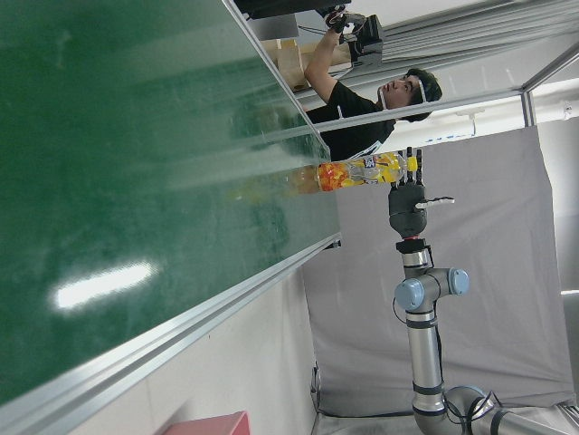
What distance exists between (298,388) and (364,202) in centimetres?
71.9

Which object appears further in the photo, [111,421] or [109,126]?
[111,421]

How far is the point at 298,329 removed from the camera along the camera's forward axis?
56.48 inches

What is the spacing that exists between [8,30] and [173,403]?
56.2 cm

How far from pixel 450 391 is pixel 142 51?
1293mm

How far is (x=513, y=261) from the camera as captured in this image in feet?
4.959

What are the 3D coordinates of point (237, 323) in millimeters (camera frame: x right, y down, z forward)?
(-112, 222, 878)

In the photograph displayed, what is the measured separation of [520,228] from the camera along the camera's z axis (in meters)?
1.504

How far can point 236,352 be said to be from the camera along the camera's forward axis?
2.788 ft

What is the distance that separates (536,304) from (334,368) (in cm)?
78.2

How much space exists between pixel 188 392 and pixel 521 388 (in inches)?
53.74

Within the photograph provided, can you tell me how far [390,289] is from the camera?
5.250ft

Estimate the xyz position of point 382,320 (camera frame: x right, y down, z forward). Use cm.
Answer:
(35.2, 39.6, 160.8)

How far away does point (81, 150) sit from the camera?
0.540ft

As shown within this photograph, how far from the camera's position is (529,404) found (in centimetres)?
150.2

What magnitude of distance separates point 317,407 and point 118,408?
122.1 cm

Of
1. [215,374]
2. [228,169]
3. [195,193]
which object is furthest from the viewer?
[215,374]

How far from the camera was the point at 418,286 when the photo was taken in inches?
43.75

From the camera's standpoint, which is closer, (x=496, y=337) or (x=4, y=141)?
(x=4, y=141)

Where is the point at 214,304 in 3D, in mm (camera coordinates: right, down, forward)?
(-49, 57, 270)

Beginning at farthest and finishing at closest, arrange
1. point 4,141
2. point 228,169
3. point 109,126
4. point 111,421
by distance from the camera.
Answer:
1. point 111,421
2. point 228,169
3. point 109,126
4. point 4,141

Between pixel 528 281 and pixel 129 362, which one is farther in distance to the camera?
pixel 528 281

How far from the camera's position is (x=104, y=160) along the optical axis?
0.177 m
